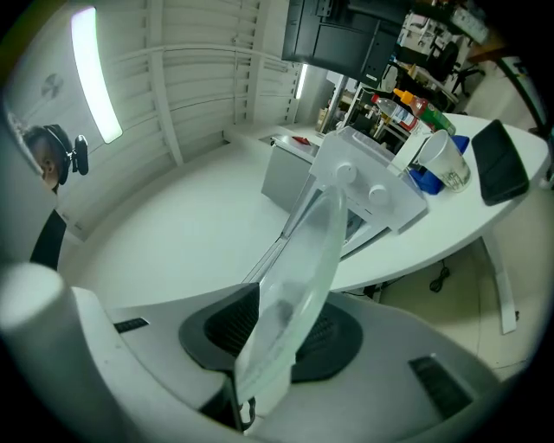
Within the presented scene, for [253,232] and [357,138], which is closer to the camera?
[357,138]

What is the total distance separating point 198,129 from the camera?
61.53 inches

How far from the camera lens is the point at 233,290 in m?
0.086

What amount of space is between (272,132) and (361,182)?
2.246 m

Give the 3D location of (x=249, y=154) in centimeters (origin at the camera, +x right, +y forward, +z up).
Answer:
(-39.5, 185.7, 99.1)

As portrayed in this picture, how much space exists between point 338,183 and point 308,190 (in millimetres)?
107

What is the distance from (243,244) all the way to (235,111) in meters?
2.280

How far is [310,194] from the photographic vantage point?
368 mm

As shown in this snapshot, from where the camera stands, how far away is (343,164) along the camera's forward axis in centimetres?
22.2

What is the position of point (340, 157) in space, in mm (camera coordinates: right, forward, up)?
(126, 225, 119)

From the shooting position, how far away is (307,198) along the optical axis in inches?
15.03

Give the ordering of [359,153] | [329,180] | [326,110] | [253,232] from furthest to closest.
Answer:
[326,110], [253,232], [329,180], [359,153]

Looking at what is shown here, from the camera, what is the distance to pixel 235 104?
1.755 metres

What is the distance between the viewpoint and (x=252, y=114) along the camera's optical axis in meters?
2.045

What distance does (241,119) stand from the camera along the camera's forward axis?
2074 mm

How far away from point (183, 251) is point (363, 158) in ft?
4.030

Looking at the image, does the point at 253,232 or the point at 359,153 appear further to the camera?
the point at 253,232

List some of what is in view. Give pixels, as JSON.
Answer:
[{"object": "plate", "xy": [299, 294]}]
